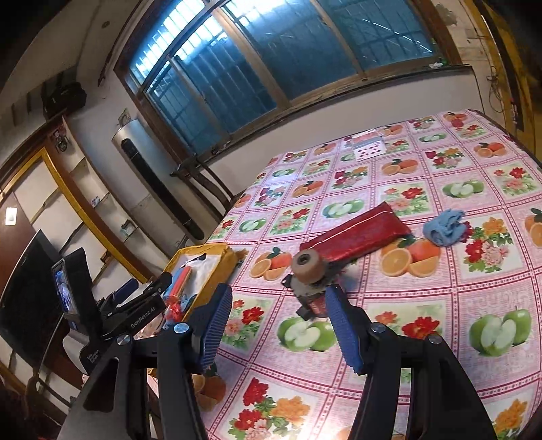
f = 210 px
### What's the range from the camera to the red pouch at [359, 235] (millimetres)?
289 mm

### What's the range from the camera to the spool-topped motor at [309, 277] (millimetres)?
207 mm

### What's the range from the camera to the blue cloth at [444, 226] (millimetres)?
194 mm

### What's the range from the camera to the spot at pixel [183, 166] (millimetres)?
1332 mm

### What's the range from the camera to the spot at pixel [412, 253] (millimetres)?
239 mm

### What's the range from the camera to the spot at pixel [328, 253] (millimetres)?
298 mm

